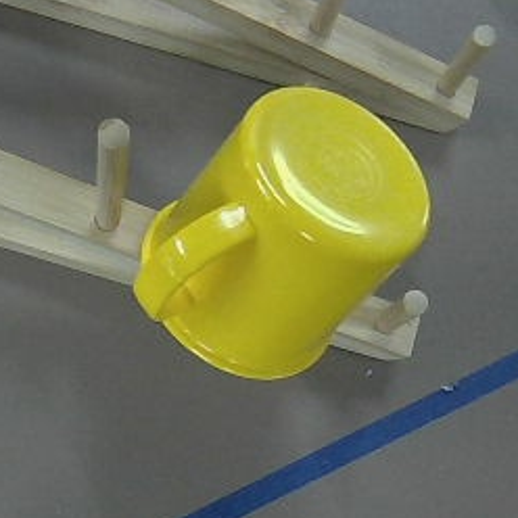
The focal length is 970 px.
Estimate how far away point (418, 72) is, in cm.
38.3
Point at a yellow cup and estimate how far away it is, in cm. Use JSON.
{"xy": [303, 212], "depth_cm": 27.6}
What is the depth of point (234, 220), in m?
0.28
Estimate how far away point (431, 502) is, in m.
0.38
